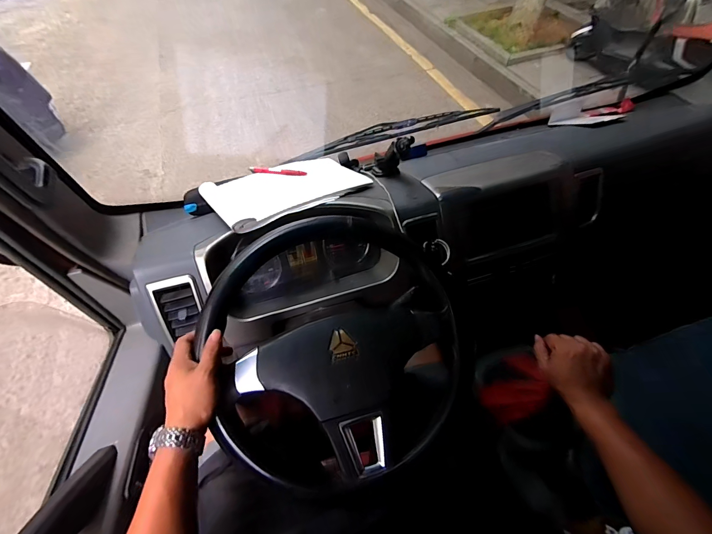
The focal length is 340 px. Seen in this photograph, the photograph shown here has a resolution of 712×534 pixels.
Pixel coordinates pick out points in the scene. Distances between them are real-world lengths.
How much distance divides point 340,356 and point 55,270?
0.515m

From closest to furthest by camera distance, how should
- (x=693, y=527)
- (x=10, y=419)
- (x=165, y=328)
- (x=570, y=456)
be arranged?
(x=693, y=527)
(x=165, y=328)
(x=570, y=456)
(x=10, y=419)

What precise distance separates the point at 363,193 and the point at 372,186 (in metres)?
0.038

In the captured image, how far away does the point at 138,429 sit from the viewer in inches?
22.04

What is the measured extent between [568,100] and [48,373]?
3.053 metres

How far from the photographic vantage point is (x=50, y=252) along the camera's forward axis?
1.859ft

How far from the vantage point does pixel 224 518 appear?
0.525 meters

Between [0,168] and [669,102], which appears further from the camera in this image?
[669,102]

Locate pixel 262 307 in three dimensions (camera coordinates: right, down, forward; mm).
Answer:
(-192, 83, 709)

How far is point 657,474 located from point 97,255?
36.77 inches

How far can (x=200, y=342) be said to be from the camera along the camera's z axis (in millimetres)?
490

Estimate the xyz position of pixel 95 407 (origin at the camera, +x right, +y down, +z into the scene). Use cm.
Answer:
(-45.1, 24.3, 59.7)

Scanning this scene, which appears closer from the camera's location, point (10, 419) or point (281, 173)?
point (281, 173)

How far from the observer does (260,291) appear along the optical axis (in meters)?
0.729

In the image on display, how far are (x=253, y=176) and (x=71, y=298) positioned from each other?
426 millimetres

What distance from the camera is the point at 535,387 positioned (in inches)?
27.09

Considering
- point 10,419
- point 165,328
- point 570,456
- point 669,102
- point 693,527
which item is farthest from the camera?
point 10,419

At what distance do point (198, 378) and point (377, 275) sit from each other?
0.394 meters

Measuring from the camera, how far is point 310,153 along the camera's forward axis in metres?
0.891

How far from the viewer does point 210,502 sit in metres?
0.541

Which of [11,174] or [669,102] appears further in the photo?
[669,102]

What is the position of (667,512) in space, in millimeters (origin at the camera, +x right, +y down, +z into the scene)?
(364, 286, 403)

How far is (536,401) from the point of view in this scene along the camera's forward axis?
68.7 cm
